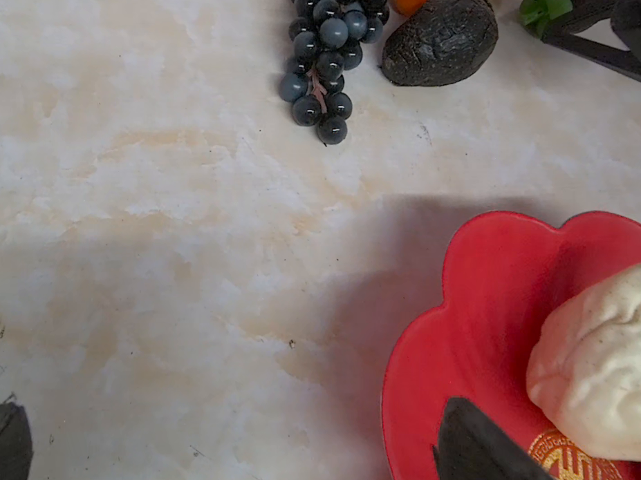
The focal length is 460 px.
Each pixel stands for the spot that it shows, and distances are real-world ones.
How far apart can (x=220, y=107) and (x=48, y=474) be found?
0.20 m

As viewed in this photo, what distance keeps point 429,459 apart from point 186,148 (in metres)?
0.18

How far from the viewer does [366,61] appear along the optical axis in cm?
34.4

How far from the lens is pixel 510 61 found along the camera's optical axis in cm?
40.4

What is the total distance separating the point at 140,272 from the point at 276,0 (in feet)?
0.73

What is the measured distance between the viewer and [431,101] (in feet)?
1.16

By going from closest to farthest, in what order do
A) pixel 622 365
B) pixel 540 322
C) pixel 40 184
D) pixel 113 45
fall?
pixel 40 184 → pixel 622 365 → pixel 113 45 → pixel 540 322

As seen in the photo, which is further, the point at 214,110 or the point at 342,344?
the point at 214,110

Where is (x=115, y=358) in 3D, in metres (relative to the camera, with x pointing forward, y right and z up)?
(0.211, -0.096, -0.052)

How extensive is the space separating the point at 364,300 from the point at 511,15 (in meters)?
0.30

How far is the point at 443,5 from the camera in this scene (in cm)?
31.5

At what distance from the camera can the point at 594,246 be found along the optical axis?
293 millimetres

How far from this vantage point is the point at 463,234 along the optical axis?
0.25 metres

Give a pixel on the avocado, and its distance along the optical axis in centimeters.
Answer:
[440,38], 31.4 centimeters

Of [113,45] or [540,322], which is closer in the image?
[113,45]

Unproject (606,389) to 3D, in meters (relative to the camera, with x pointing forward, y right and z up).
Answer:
(0.246, 0.121, -0.058)

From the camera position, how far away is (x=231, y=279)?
24.7 centimetres

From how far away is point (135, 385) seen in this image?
21.2 centimetres
